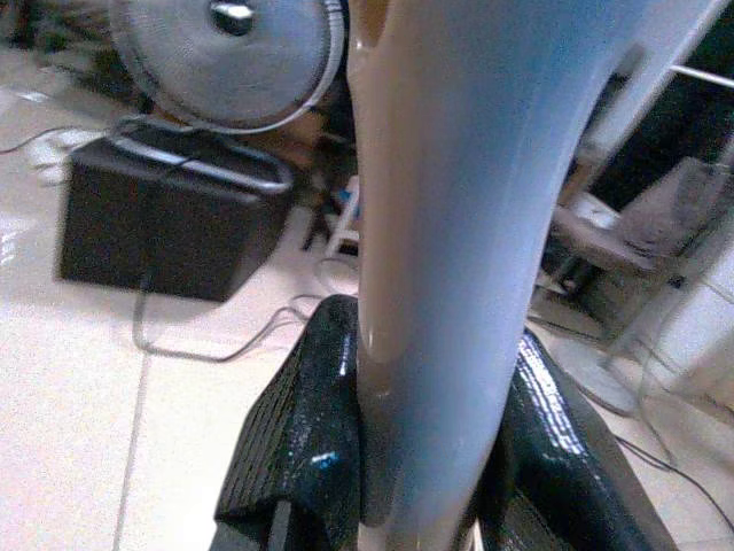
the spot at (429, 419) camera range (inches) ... 2.3
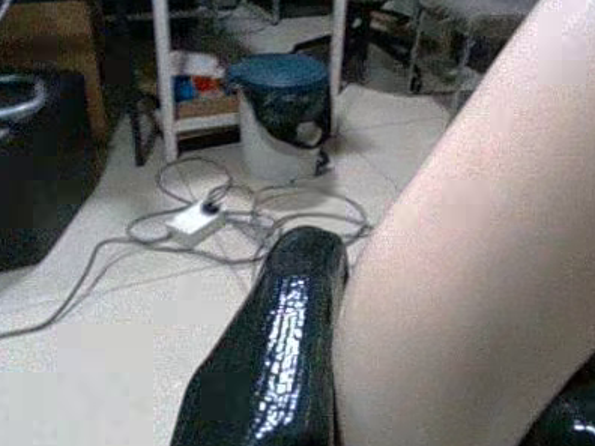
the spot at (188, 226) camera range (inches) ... 50.2
